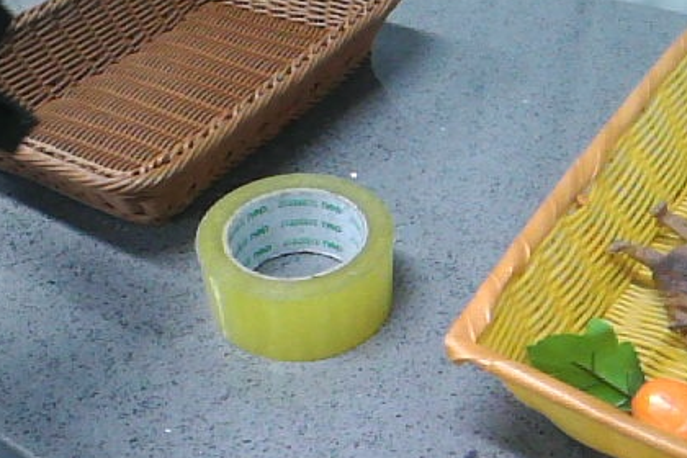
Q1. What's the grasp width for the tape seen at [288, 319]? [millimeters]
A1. 103

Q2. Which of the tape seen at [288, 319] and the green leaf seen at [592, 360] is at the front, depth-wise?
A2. green leaf

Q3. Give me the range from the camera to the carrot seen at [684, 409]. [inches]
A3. 13.7

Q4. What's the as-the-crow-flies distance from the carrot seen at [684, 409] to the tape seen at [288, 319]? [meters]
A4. 0.191

